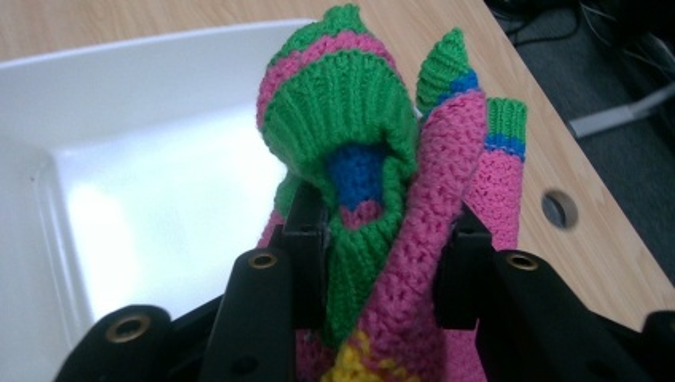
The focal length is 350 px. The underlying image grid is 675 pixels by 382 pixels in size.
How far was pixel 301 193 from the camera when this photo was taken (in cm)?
9.2

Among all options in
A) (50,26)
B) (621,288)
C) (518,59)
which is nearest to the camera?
(50,26)

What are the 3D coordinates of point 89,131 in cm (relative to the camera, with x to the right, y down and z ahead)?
(-19.9, -4.8, 27.7)

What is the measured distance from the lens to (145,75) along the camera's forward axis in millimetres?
255

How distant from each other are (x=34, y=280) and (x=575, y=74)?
181.5 cm

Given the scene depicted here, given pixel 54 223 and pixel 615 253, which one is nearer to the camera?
pixel 54 223

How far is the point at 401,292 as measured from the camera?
0.073m

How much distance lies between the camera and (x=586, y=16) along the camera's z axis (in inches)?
61.37

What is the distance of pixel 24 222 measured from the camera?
24.9 centimetres

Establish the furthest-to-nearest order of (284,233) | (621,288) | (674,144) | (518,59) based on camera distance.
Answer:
1. (674,144)
2. (518,59)
3. (621,288)
4. (284,233)

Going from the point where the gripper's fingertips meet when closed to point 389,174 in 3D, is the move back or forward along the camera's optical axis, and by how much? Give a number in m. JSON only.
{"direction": "back", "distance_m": 0.029}

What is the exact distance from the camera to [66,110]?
0.250m

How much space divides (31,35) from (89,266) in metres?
0.220

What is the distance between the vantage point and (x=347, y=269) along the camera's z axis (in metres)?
0.080

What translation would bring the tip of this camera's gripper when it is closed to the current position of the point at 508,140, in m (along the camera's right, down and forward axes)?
(0.055, -0.025, 0.016)

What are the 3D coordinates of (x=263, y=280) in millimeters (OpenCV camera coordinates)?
(-14, 17, 65)

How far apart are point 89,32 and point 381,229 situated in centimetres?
37.9

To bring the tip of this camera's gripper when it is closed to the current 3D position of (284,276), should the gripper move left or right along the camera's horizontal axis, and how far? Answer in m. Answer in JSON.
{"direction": "left", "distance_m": 0.019}

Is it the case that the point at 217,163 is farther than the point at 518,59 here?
No

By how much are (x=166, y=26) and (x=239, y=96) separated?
0.117 metres

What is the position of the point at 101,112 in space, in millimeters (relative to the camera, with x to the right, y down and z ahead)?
(-182, -61, 265)

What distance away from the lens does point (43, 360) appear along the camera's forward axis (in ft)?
0.742

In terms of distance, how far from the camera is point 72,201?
272 millimetres

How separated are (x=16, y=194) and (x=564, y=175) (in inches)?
21.10

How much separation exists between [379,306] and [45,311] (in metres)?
0.272

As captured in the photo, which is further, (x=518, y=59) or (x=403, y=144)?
(x=518, y=59)

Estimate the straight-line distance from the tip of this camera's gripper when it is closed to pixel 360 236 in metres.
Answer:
0.033
